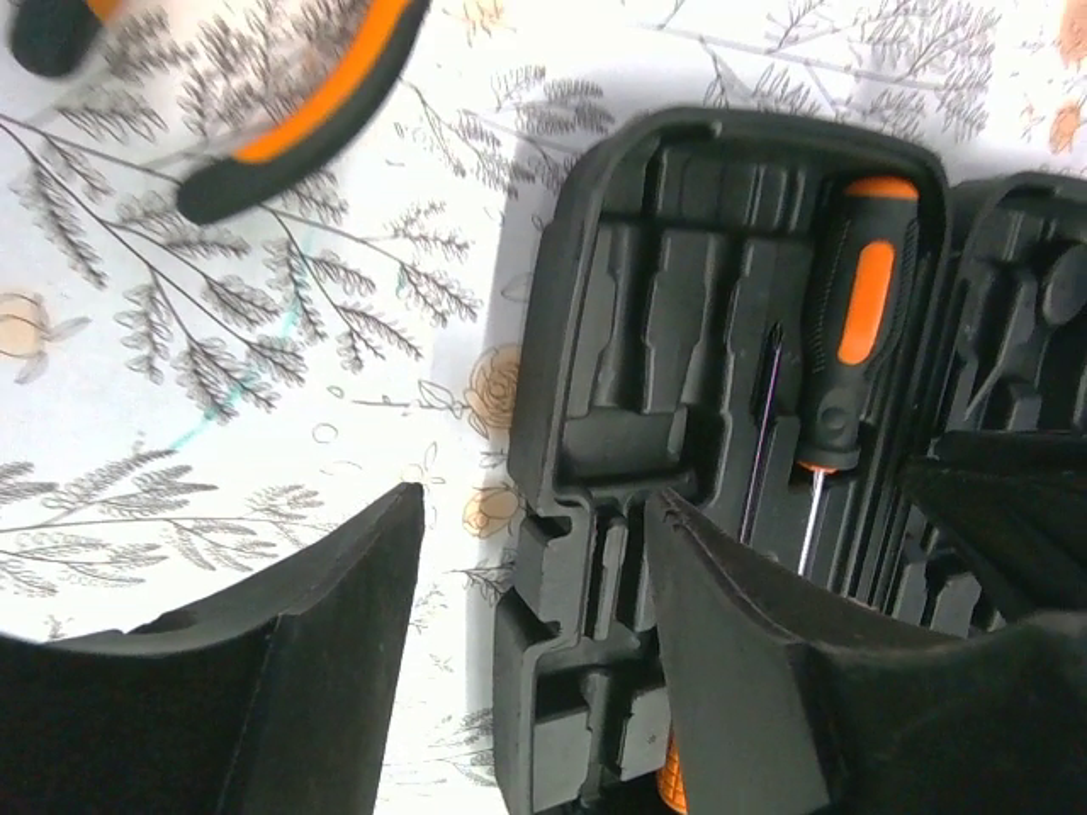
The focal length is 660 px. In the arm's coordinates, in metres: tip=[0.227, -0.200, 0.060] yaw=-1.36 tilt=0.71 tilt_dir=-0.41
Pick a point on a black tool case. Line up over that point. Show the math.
Black tool case: at (681, 245)
Where the gripper would land: (453, 430)
Error right in the picture ~ 0.058 m
Error up in the picture ~ 0.053 m
Picture right, in the arm's axes = (cos(yaw), sin(yaw)) = (cos(-1.36), sin(-1.36)) = (0.209, -0.978)
Picture up, in the arm's axes = (-sin(yaw), cos(yaw)) = (0.978, 0.209)
Move = error right * picture right + error up * picture up = 0.058 * (0.209, -0.978) + 0.053 * (0.978, 0.209) = (0.064, -0.046) m
Target = tip + move = (0.227, -0.200) + (0.064, -0.046) = (0.291, -0.246) m
Distance to move = sqrt(0.064**2 + (-0.046)**2) = 0.079 m
Lined up before the move (within 0.02 m)? 0.079 >= 0.02, so no
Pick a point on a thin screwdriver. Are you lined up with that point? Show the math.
Thin screwdriver: at (861, 279)
Where the gripper would land: (453, 430)
Error right in the picture ~ 0.124 m
Error up in the picture ~ 0.042 m
Picture right, in the arm's axes = (cos(yaw), sin(yaw)) = (cos(-1.36), sin(-1.36)) = (0.209, -0.978)
Picture up, in the arm's axes = (-sin(yaw), cos(yaw)) = (0.978, 0.209)
Move = error right * picture right + error up * picture up = 0.124 * (0.209, -0.978) + 0.042 * (0.978, 0.209) = (0.067, -0.112) m
Target = tip + move = (0.227, -0.200) + (0.067, -0.112) = (0.294, -0.312) m
Distance to move = sqrt(0.067**2 + (-0.112)**2) = 0.131 m
Lined up (within 0.02 m)? 0.131 >= 0.02, so no
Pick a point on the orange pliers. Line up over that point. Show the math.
Orange pliers: at (55, 33)
Where the gripper would land: (453, 430)
Error right in the picture ~ -0.077 m
Error up in the picture ~ 0.093 m
Picture right, in the arm's axes = (cos(yaw), sin(yaw)) = (cos(-1.36), sin(-1.36)) = (0.209, -0.978)
Picture up, in the arm's axes = (-sin(yaw), cos(yaw)) = (0.978, 0.209)
Move = error right * picture right + error up * picture up = -0.077 * (0.209, -0.978) + 0.093 * (0.978, 0.209) = (0.075, 0.095) m
Target = tip + move = (0.227, -0.200) + (0.075, 0.095) = (0.302, -0.105) m
Distance to move = sqrt(0.075**2 + 0.095**2) = 0.121 m
Lined up before the move (within 0.02 m)? 0.121 >= 0.02, so no
